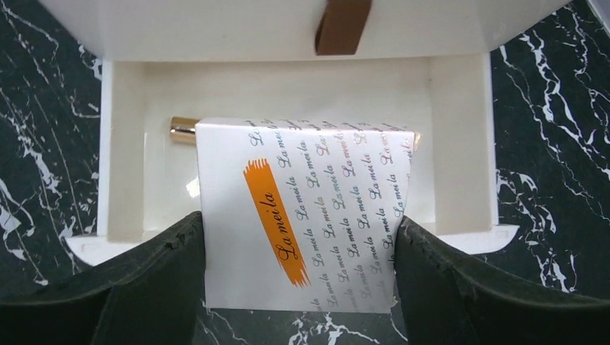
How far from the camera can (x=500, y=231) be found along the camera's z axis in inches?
9.00

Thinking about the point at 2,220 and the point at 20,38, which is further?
the point at 20,38

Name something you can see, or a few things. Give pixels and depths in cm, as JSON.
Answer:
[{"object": "open drawer", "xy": [460, 142], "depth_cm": 26.3}, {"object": "printed white packet", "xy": [310, 174], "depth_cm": 12.5}, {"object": "gold-capped tube", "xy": [182, 129], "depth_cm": 24.7}]

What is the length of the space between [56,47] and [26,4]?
49 mm

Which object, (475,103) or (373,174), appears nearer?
(373,174)

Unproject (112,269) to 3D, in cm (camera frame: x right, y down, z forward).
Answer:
(-4.7, 2.4, 8.6)

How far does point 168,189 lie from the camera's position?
258mm

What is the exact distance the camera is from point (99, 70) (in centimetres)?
33.8

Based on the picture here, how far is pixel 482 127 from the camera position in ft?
0.783

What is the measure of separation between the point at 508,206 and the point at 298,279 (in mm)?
347

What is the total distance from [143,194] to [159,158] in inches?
1.15

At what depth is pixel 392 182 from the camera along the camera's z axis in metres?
0.124

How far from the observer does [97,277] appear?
7.9 cm

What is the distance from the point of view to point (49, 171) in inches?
12.60

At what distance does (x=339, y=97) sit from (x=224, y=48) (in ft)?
0.396

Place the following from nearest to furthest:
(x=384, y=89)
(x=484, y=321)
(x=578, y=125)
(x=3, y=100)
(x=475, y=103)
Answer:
(x=484, y=321) → (x=475, y=103) → (x=384, y=89) → (x=3, y=100) → (x=578, y=125)

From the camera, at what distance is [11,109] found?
1.051 ft

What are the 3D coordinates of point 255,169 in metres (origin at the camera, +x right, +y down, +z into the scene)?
(-0.017, -0.001, 0.126)
